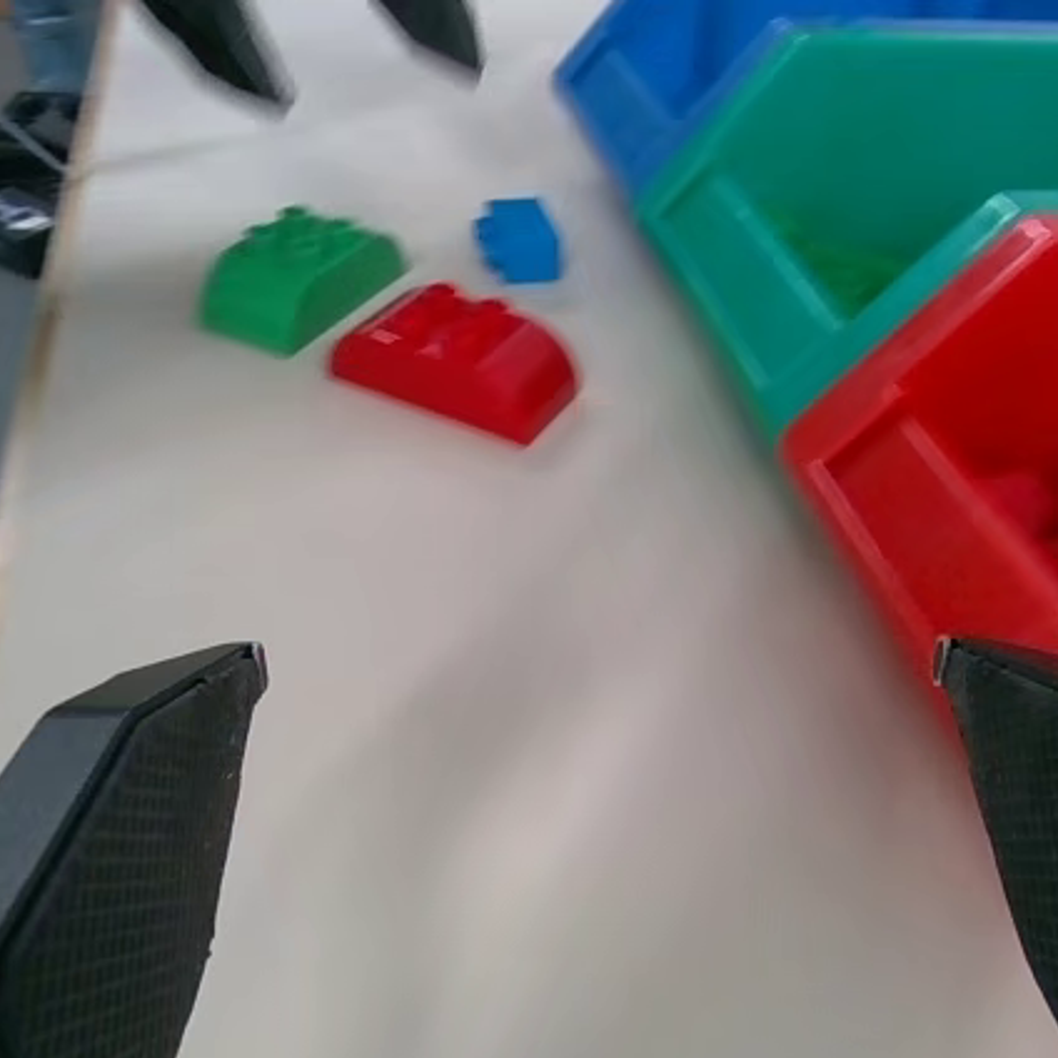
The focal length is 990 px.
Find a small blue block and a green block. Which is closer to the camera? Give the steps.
Small blue block: at (515, 235), depth ~ 31.6 cm
Green block: at (300, 273), depth ~ 28.3 cm
Compare the depths: 28.3 < 31.6
Answer: green block
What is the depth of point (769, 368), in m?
0.237
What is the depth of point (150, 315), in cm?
29.6
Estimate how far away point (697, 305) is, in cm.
26.5
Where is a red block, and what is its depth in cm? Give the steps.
Position in the image: (465, 360)
Edge pixels: (370, 322), (571, 395)
Size in pixels = sqrt((571 - 370)**2 + (395 - 322)**2) = 214 px
True size ~ 5.8 cm
Depth = focal length * true size / size in pixels = 990 * 5.8 / 214 = 26.8 cm
